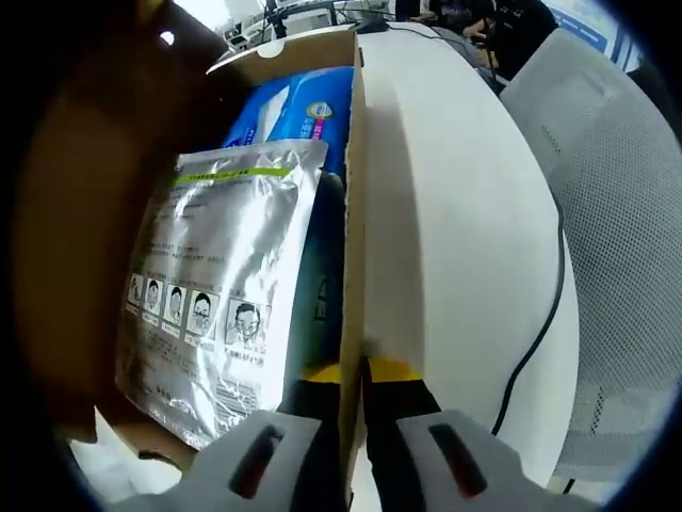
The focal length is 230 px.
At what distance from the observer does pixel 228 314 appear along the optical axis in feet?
0.256

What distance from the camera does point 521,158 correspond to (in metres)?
0.144

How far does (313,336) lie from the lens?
86 mm

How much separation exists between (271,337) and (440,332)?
0.090 meters

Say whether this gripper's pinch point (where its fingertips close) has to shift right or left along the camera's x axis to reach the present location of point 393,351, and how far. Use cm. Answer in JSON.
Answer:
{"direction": "right", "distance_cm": 2.5}

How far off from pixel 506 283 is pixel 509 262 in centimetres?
1.4

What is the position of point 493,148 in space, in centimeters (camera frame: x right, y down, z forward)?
(12.3, -9.7, 15.1)

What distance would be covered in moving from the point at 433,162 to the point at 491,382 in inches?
6.21

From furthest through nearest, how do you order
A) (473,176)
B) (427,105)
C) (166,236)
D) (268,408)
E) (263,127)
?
(427,105), (473,176), (263,127), (166,236), (268,408)

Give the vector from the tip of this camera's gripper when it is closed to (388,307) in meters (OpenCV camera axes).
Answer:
(0.023, -0.023, 0.001)

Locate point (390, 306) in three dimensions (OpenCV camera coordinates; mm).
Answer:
(21, 27, 125)

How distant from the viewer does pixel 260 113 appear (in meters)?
0.130

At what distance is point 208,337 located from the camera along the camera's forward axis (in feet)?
0.246

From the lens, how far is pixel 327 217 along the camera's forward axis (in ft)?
0.313

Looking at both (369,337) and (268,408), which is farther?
(369,337)

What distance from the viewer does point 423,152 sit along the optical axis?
157 mm

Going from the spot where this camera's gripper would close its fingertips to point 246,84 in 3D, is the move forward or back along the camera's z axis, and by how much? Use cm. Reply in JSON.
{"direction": "forward", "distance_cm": 2.9}

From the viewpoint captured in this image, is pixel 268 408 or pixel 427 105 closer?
pixel 268 408

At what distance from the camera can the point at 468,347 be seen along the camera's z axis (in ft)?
0.364

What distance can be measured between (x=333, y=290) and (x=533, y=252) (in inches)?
5.45

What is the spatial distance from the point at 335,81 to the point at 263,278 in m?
0.150

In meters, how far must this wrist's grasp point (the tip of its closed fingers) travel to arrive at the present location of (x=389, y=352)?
0.024

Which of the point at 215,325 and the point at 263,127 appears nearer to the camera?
the point at 215,325

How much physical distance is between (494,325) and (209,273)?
154mm

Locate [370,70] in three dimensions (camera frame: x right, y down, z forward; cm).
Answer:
(2.2, -24.5, 21.5)

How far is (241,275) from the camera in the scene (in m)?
0.082

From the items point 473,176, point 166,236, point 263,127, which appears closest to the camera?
point 166,236
